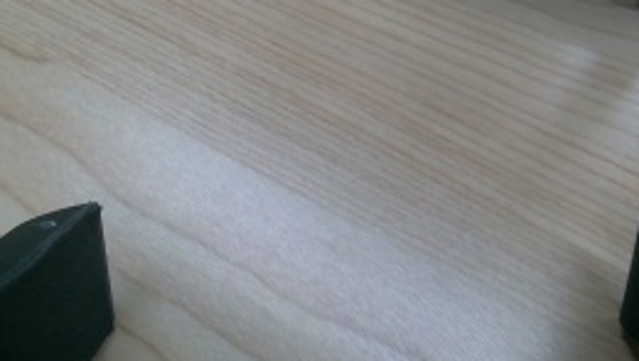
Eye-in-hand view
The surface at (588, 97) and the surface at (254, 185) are 0.076 meters apart.
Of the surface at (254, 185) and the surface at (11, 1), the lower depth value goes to the surface at (254, 185).
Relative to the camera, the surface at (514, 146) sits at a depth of 0.113 meters.
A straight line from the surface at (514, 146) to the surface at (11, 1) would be 0.125 meters long.
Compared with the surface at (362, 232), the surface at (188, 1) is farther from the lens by 0.029 meters.
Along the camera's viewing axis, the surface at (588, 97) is 0.118 meters out.
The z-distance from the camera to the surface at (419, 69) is 0.122 meters.
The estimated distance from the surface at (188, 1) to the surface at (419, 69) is 0.059 meters.
